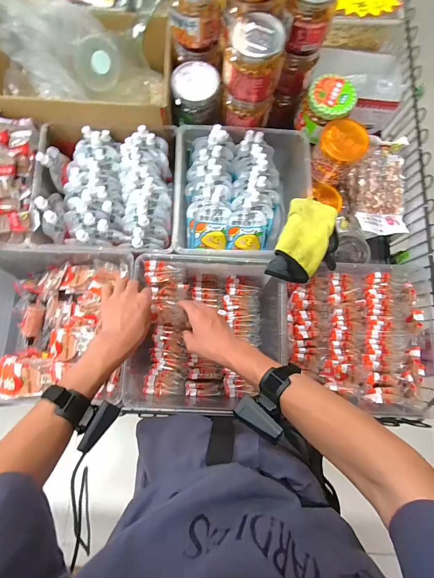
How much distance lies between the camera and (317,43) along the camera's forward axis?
0.602 m

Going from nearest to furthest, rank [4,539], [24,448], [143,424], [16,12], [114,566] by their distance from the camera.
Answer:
[114,566] → [4,539] → [24,448] → [143,424] → [16,12]

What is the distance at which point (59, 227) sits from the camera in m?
0.617

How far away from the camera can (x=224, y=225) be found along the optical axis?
68.6 centimetres

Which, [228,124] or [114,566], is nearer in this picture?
[114,566]

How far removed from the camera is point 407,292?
0.618 m

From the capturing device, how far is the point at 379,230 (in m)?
0.678

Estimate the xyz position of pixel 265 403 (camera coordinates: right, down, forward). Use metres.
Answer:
(0.066, 0.155, 0.403)

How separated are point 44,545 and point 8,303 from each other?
1.837 feet

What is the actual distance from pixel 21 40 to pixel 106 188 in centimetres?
34.8

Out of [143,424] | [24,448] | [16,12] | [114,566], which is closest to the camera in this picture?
[114,566]

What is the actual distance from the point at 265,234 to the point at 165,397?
428mm

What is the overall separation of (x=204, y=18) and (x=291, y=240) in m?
0.455

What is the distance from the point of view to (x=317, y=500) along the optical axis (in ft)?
1.207

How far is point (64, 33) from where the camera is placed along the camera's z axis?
656 mm

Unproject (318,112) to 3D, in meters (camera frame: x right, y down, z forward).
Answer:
(0.210, -0.365, 0.610)

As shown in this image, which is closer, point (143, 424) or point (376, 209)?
point (143, 424)

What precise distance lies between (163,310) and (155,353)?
0.094 m

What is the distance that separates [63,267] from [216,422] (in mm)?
463

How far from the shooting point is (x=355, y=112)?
75.1 cm

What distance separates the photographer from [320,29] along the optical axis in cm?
57.6

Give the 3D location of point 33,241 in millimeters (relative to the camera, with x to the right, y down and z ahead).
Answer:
(-374, -97, 604)

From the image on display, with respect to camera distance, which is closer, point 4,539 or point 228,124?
point 4,539
